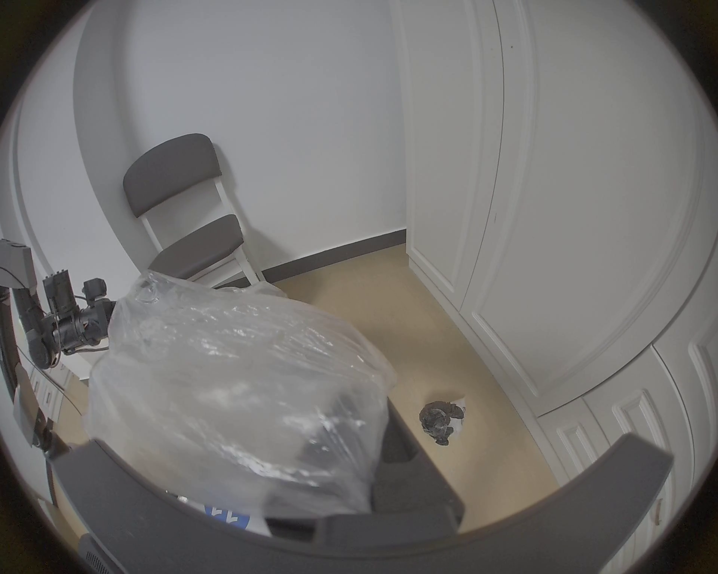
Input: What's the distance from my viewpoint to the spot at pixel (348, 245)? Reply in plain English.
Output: From where the picture was taken, the spot at pixel (348, 245) is about 102.3cm away.
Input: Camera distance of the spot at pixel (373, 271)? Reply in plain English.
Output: The range from the camera to the spot at pixel (373, 271) is 96.3cm.
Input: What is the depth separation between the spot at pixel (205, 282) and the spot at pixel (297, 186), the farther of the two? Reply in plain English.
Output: The camera's distance to the spot at pixel (297, 186) is greater than its distance to the spot at pixel (205, 282) by 30.5cm.
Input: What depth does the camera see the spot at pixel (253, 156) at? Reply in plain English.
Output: The spot at pixel (253, 156) has a depth from the camera of 61.4cm.
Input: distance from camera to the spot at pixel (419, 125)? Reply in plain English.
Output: Along the camera's viewing axis, the spot at pixel (419, 125) is 46.1cm out.
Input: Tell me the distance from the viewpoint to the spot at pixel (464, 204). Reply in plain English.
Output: In this image, the depth of the spot at pixel (464, 204) is roughly 43.7cm.
